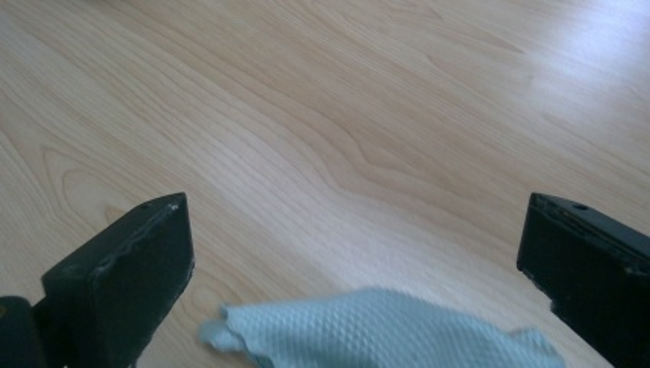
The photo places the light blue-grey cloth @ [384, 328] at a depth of 0.152 m.
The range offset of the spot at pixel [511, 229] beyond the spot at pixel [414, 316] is 0.029 m.
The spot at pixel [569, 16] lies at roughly 0.283 m from the camera.
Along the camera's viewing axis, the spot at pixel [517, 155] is 0.211 m out.
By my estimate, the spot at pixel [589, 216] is 0.071 m from the camera.
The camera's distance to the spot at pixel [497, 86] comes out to 0.242 m.
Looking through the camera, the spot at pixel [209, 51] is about 0.263 m away.
